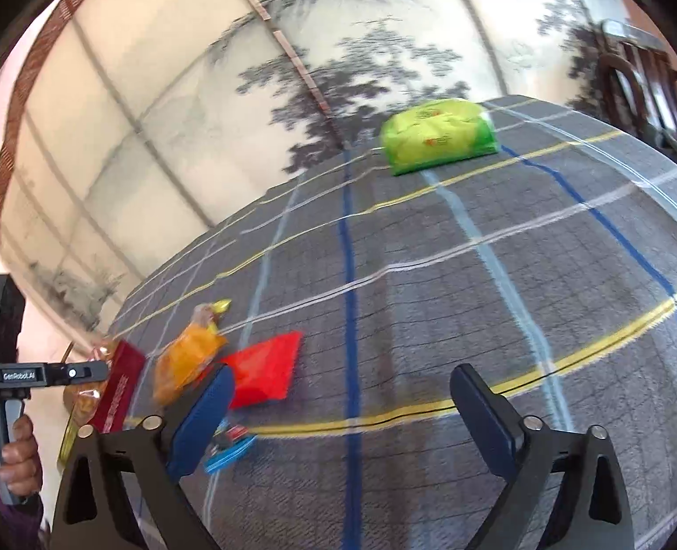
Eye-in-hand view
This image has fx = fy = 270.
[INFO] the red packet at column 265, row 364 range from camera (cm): 17.4
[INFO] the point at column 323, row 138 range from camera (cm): 63.2
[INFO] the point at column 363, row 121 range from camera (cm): 60.3
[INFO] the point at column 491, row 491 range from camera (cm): 7.2
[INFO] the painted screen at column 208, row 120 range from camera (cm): 58.9
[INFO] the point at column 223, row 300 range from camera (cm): 30.6
